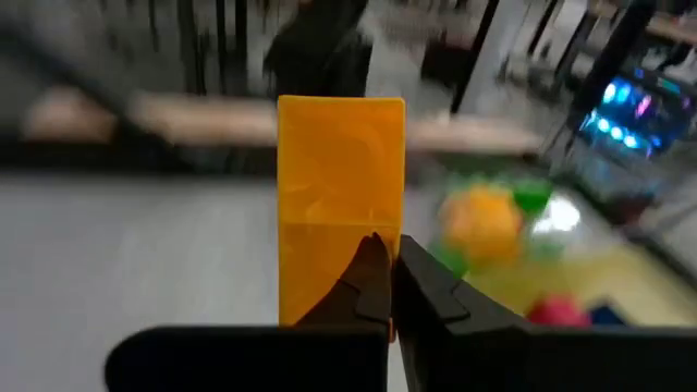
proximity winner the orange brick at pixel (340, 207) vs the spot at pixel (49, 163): The orange brick at pixel (340, 207)
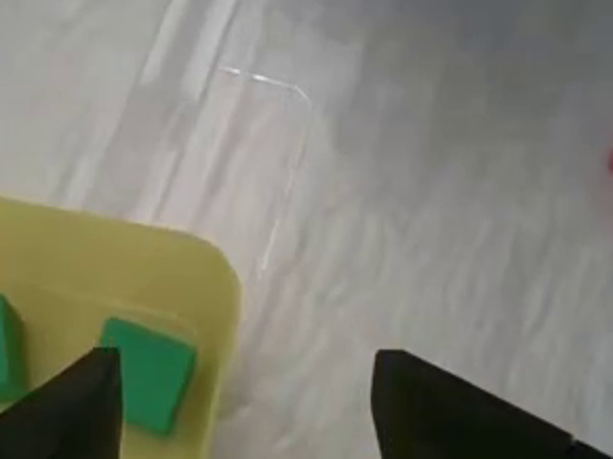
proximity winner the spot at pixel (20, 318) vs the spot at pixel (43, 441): The spot at pixel (43, 441)
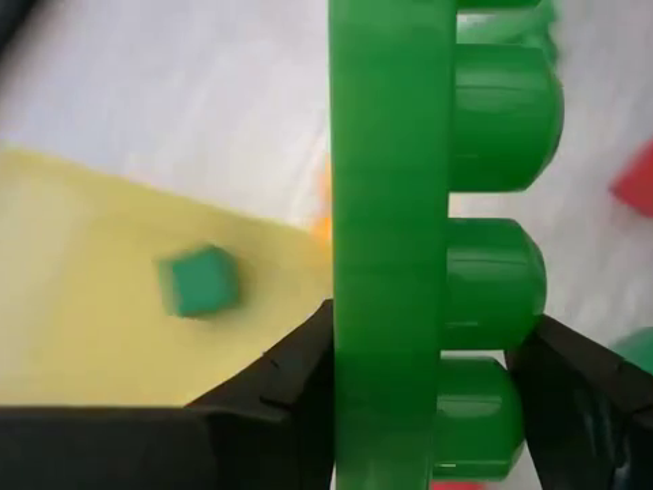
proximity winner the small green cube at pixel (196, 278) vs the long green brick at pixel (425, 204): The long green brick
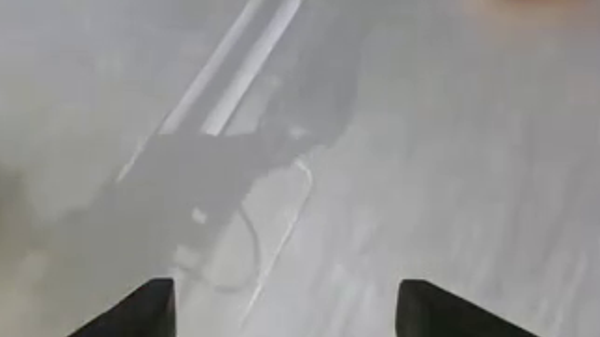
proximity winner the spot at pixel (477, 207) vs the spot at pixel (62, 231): The spot at pixel (62, 231)
